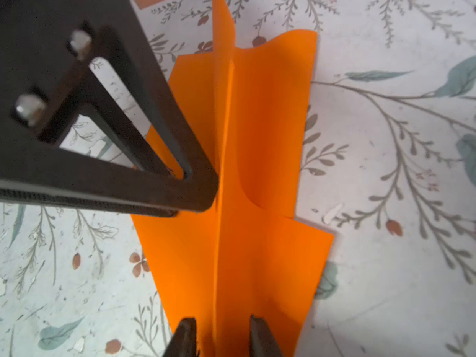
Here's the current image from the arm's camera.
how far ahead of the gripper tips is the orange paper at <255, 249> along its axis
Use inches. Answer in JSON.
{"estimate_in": 0.9}
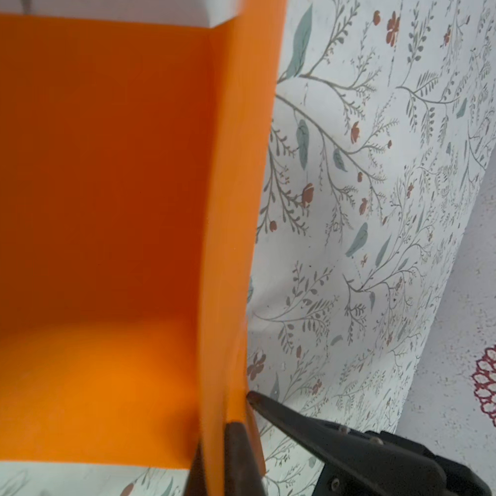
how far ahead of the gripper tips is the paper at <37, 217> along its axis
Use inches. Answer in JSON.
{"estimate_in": 0.7}
